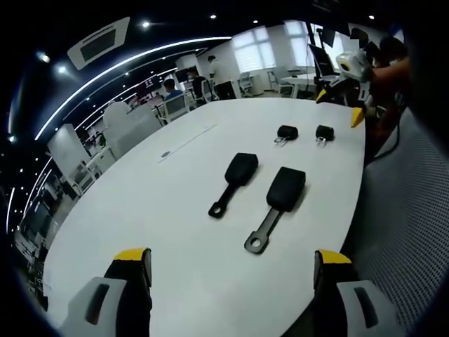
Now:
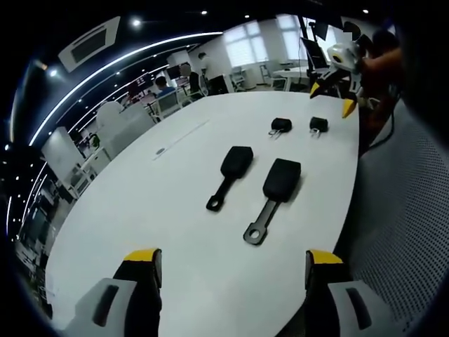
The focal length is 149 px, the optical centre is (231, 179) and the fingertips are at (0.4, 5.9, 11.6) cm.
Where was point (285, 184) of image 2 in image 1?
[289, 193]
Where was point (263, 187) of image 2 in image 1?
[267, 195]
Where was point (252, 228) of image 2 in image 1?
[254, 237]
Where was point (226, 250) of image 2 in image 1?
[227, 258]
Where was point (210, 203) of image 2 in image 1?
[212, 210]
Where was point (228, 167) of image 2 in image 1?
[232, 174]
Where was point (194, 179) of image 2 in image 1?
[198, 184]
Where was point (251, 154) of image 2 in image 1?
[256, 161]
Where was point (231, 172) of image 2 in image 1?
[235, 179]
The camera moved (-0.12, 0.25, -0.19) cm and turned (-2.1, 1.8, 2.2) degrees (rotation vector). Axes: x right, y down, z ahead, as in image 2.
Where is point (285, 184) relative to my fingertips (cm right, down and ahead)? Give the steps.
Match in image 1: (289, 193)
Lens distortion: small
With the camera's turn undone = (289, 193) rotated by (2.1, -1.8, -2.2) degrees = (284, 185)
Disparity in x = 284 − 285 = -1 px, too small to triangulate
Depth by eye ≈ 22.2 cm
Right of the camera ≈ 8.3 cm
Down from the camera ≈ 0.8 cm
From the fingertips = (right, down, depth) − fingertips = (8.3, 0.8, 22.2) − (0.4, 5.9, 11.6) = (7.9, -5.1, 10.6) cm
Would closing now pinch that exact spot? no
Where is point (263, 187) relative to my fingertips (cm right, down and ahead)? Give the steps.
Match in image 1: (267, 195)
Lens distortion: small
With the camera's turn undone = (267, 195) rotated by (2.1, -1.8, -2.2) degrees = (262, 188)
Disparity in x = 262 − 263 = -1 px, too small to triangulate
Depth by eye ≈ 24.1 cm
Right of the camera = (x − centre x) × depth ÷ focal length = (263 − 231) × 24.1 ÷ 149 = 5.2 cm
Down from the camera = (y − centre y) × depth ÷ focal length = (187 − 179) × 24.1 ÷ 149 = 1.3 cm
From the fingertips = (right, down, depth) − fingertips = (5.2, 1.3, 24.1) − (0.4, 5.9, 11.6) = (4.8, -4.6, 12.5) cm
Would closing now pinch that exact spot? no
